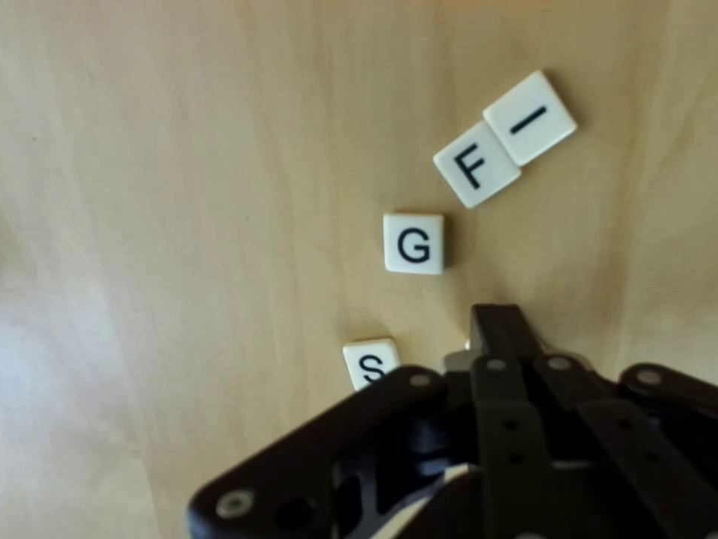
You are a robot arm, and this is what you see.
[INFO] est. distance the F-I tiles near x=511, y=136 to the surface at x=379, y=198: 1.8 inches
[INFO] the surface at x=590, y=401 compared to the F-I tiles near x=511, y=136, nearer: The surface at x=590, y=401
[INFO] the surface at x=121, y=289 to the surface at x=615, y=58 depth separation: 3.4 inches
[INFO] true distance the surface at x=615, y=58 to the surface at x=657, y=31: 0.4 inches
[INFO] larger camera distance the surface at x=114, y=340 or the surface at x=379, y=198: The surface at x=114, y=340
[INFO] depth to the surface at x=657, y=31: 5.1 inches
